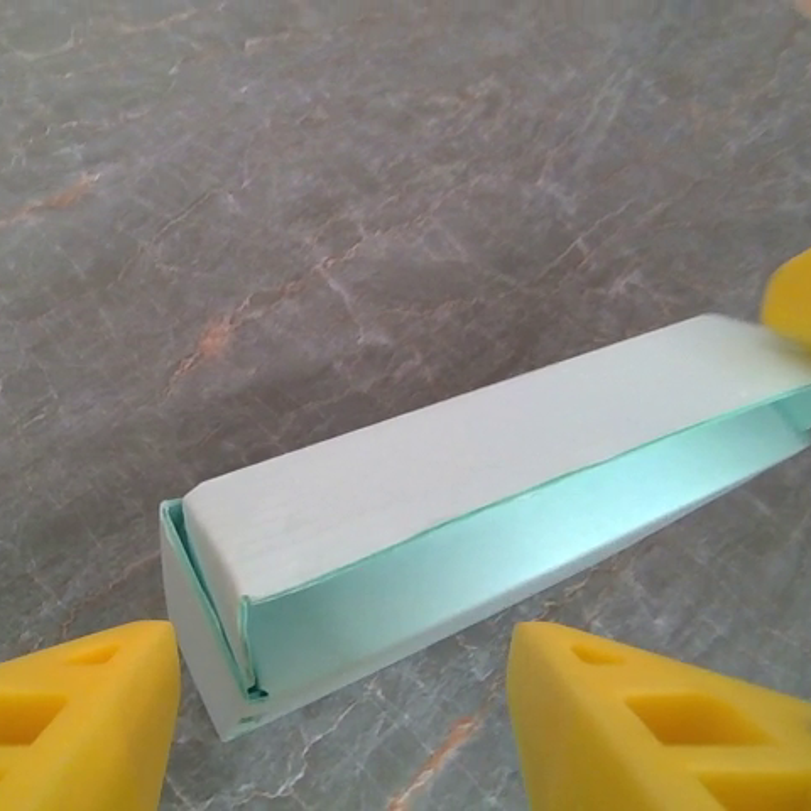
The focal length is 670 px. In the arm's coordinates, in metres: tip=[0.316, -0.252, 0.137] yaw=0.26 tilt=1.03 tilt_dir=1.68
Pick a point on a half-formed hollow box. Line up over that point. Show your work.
Half-formed hollow box: at (321, 561)
Where the gripper would land: (255, 743)
Gap right in the picture: about -0.002 m
Gap up in the picture: about 0.014 m
Picture right, in the arm's axes = (cos(yaw), sin(yaw)) = (cos(0.26), sin(0.26)) = (0.966, 0.257)
Picture up, in the arm's axes = (-sin(yaw), cos(yaw)) = (-0.257, 0.966)
Move = gap right * picture right + gap up * picture up = -0.002 * (0.966, 0.257) + 0.014 * (-0.257, 0.966) = (-0.006, 0.013) m
New position = tip + move = (0.316, -0.252) + (-0.006, 0.013) = (0.310, -0.239) m
Distance to move = sqrt((-0.006)^2 + 0.013^2) = 0.014 m
Lined up already (within 0.02 m)? 0.014 < 0.02, so yes
